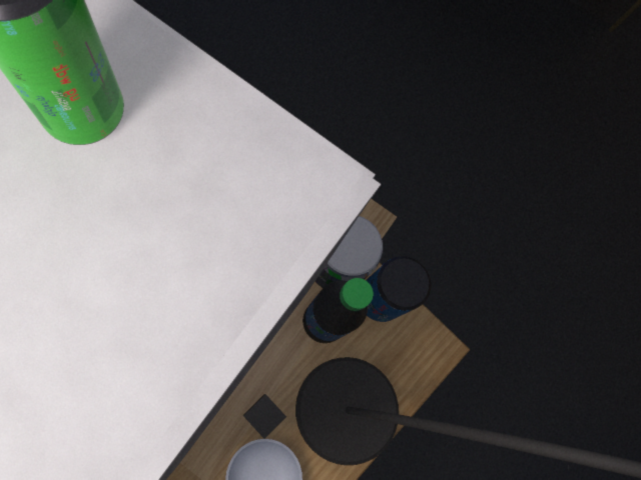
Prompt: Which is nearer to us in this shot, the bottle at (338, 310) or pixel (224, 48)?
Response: bottle at (338, 310)

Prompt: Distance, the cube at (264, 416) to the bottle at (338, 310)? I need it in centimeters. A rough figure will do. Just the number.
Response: 20

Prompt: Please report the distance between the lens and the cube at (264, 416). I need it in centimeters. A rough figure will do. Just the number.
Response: 71

